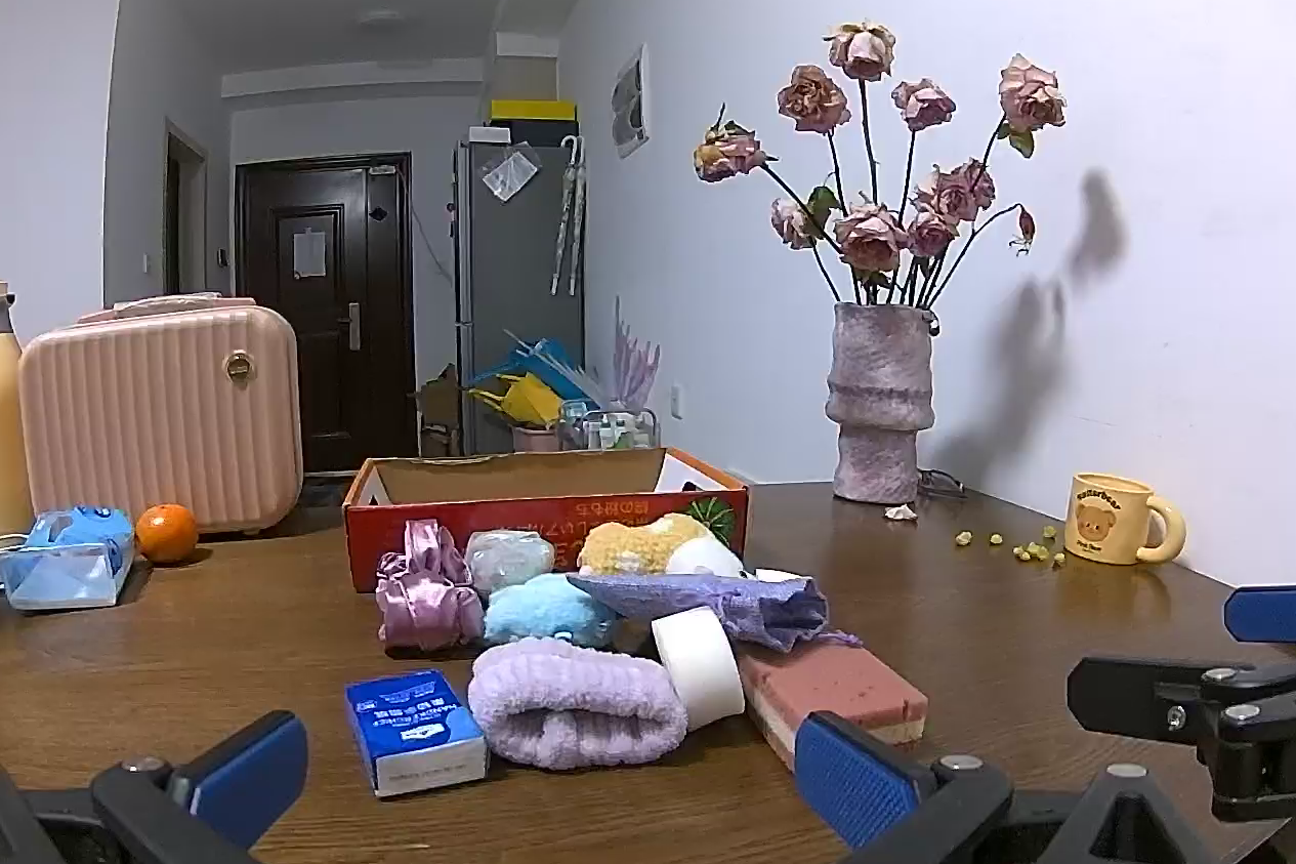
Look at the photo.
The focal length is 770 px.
Would a person carrying the pink satin scrunchie over to the white foam cylinder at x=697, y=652 have to move it toward the right or the left side of the photo?
a) right
b) left
Answer: a
In camera depth, does carrying the yellow plush to the white foam cylinder take it farther from the lens or closer to the lens?
a) farther
b) closer
Answer: b
Relative to the yellow plush at x=617, y=550, how far left/right, up/down and forward/back is the pink satin scrunchie at x=429, y=602, using the camera's directions?
a) left by 12.2 cm, then up by 2.9 cm, then back by 9.2 cm
b) right by 12.2 cm, then up by 2.9 cm, then back by 9.2 cm
c) right by 12.2 cm, then down by 2.9 cm, then back by 9.2 cm
d) left by 12.2 cm, then down by 2.9 cm, then back by 9.2 cm
Answer: d
Would the robot find the white foam cylinder narrow enough for its fingers, which open to 5 cm?
a) Yes
b) No
Answer: a
